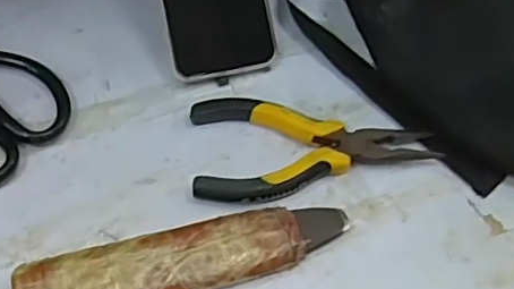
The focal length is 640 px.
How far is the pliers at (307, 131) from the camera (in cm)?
40.3
